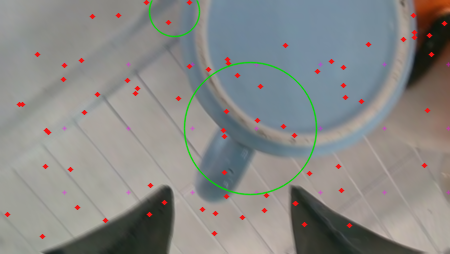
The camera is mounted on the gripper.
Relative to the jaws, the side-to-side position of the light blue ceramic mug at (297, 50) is 2.8 cm to the right.
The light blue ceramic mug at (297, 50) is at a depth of 12.8 cm.
